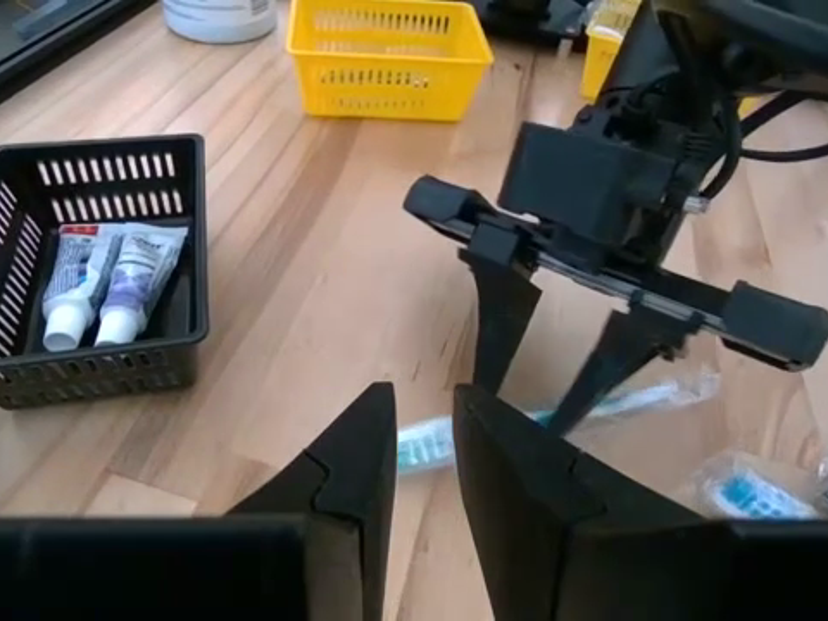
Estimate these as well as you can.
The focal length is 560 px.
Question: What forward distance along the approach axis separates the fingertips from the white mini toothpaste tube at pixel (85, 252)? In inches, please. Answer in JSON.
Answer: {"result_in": 8.2}

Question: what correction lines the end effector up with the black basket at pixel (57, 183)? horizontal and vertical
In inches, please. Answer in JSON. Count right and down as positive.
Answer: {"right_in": -7.7, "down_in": -0.7}

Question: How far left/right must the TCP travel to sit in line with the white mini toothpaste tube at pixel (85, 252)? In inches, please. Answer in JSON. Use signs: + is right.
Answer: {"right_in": -6.8}

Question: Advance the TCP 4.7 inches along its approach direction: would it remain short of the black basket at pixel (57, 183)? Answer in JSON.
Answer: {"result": true}

